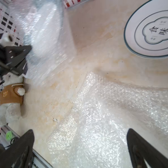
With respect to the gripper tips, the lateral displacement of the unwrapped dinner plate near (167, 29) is 24.7 centimeters to the right.
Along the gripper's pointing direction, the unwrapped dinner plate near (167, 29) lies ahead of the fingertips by 23.6 centimeters.
